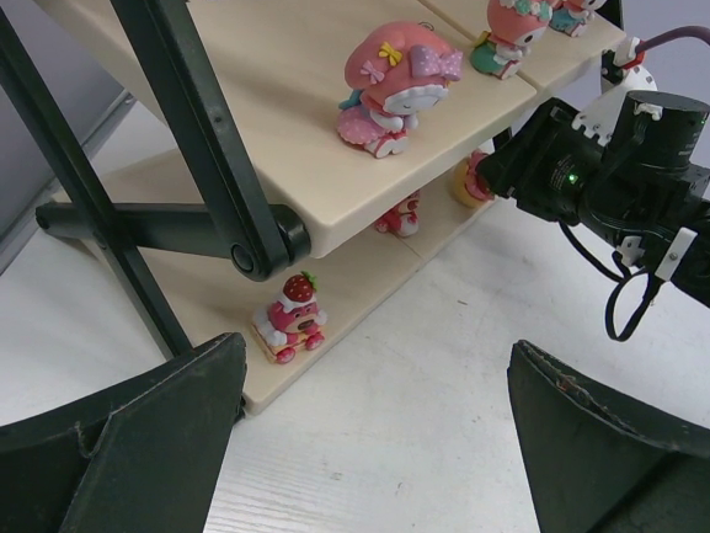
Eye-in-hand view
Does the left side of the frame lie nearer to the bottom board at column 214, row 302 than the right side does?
yes
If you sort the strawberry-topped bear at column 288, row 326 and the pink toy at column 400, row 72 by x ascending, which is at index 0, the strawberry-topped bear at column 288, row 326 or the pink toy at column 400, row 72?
the strawberry-topped bear
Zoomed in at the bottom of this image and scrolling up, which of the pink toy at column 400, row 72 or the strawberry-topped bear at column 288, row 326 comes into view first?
the strawberry-topped bear
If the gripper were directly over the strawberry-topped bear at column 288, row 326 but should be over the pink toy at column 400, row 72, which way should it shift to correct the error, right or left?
right
